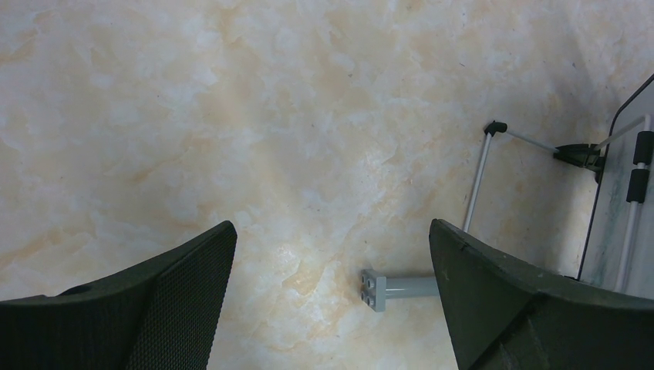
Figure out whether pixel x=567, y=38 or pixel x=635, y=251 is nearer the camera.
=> pixel x=635, y=251
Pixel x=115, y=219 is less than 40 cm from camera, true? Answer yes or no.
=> yes
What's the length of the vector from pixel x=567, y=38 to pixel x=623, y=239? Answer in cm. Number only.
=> 25.6
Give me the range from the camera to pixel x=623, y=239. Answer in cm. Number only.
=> 27.8
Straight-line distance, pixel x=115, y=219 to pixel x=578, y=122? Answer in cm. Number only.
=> 50.6
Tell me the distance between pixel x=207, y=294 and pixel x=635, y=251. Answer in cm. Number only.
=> 32.0
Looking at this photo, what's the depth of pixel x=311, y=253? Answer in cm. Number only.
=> 31.5
